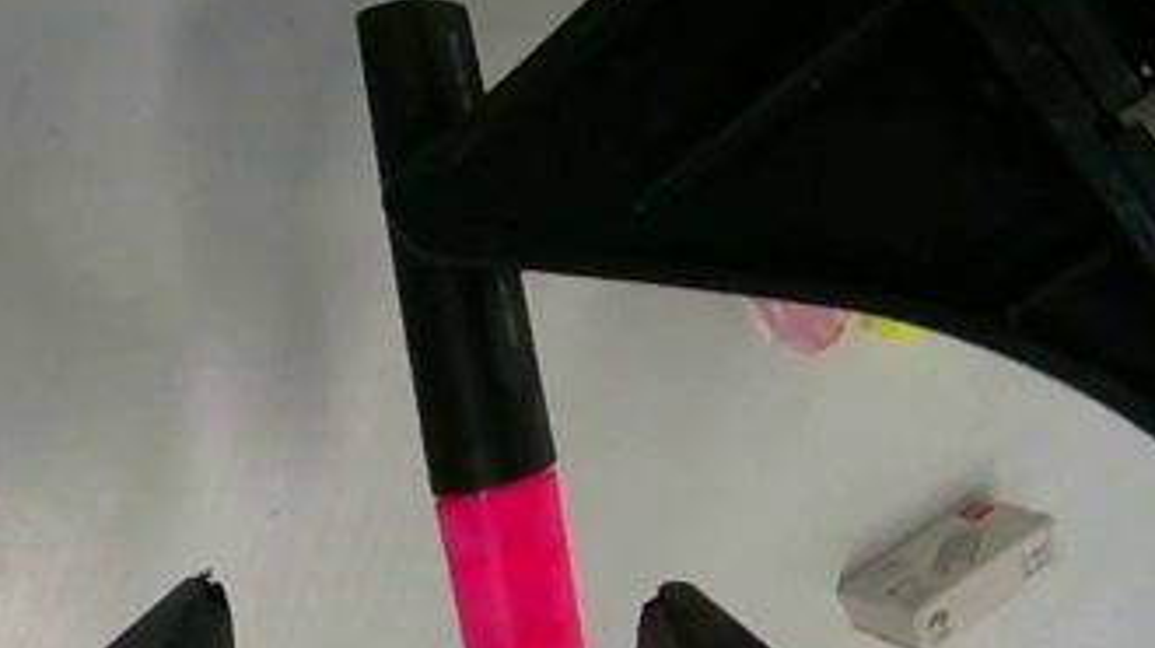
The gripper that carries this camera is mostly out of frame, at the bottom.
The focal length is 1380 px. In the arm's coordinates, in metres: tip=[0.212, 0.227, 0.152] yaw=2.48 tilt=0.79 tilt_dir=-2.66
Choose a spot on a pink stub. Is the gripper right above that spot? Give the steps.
Pink stub: pixel (509, 544)
Going straight down, the gripper lands at: (143, 412)
Error right in the image ~ 0.032 m
Error up in the image ~ -0.005 m
Image right, in the arm's axes = (cos(yaw), sin(yaw)) = (cos(2.48), sin(2.48)) = (-0.789, 0.614)
Image up, in the arm's axes = (-sin(yaw), cos(yaw)) = (-0.614, -0.789)
Move = error right * image right + error up * image up = 0.032 * (-0.789, 0.614) + (-0.005) * (-0.614, -0.789) = (-0.022, 0.024) m
Target = tip + move = (0.212, 0.227) + (-0.022, 0.024) = (0.190, 0.251) m
Distance to move = sqrt((-0.022)**2 + 0.024**2) = 0.033 m
Lined up (within 0.02 m)? 0.033 >= 0.02, so no
